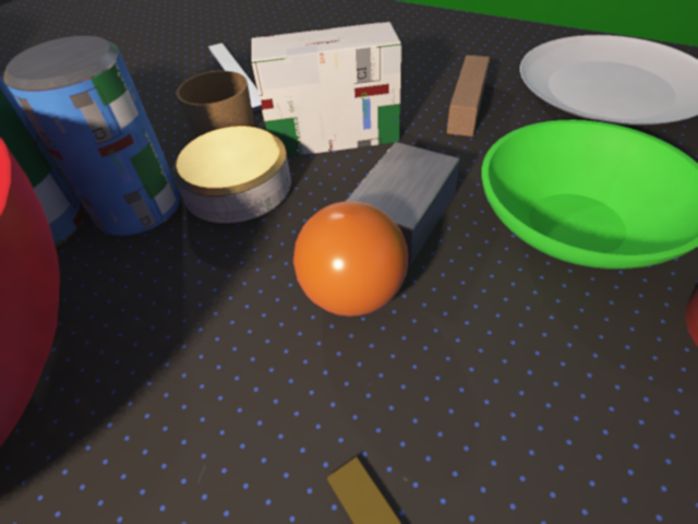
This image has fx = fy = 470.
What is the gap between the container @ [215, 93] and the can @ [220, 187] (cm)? 2.2
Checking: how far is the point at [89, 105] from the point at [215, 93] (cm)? 18.1
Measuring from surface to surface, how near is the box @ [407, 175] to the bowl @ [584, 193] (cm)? 1.9
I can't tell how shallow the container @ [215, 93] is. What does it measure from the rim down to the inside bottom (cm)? 3.9
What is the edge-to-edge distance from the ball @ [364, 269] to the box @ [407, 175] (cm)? 0.4
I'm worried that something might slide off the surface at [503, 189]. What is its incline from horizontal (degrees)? 45
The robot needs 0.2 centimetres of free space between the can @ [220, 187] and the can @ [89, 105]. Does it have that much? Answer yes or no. Yes.
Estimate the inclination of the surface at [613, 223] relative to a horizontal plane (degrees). 0
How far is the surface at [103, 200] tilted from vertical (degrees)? 0
